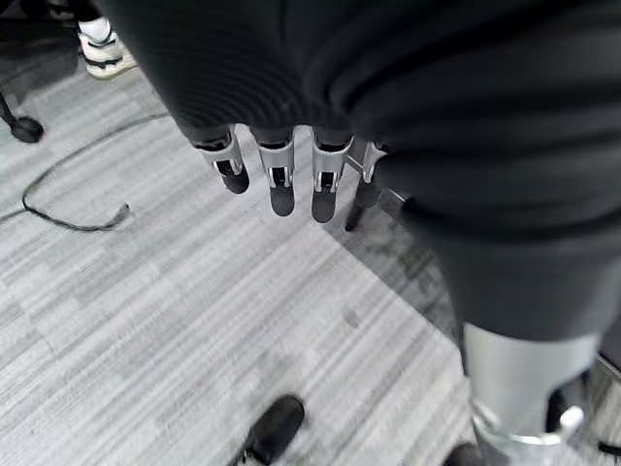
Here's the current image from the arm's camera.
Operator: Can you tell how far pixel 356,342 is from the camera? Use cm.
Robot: 61.9 centimeters
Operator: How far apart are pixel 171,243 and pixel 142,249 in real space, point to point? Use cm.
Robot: 5.8 centimeters
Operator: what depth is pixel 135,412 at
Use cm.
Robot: 52.7 centimeters
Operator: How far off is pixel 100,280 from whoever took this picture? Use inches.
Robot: 23.8 inches
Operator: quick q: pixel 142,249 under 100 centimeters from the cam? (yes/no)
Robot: Yes
